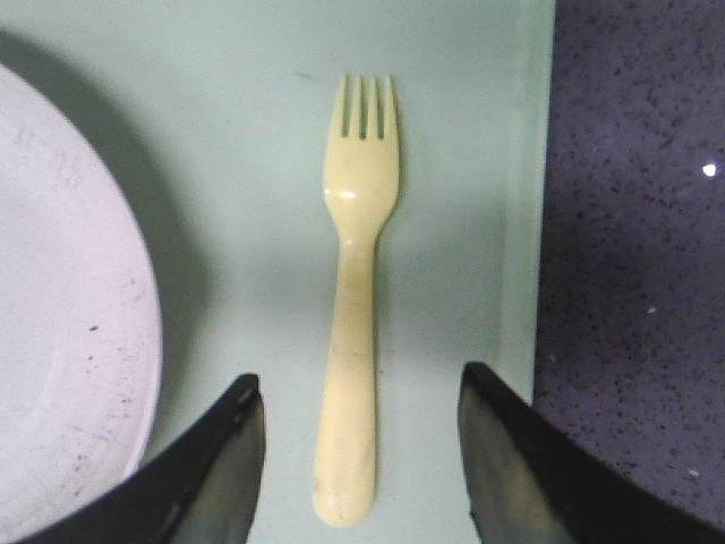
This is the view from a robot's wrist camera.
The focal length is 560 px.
Work out how much the end effector should move sideways and vertically to point at the fork at (360,159). left by 0.3 cm, up by 3.6 cm
What is the lateral distance, with direction, from the gripper tips to the plate at (79,306)? left by 10.0 cm
Advance the TCP 6 cm along its approach direction: would it remain short of the fork at (360,159)? yes
Project the fingertip-to-plate at (79,306) vector onto the approach axis: how long is it? about 7.8 cm
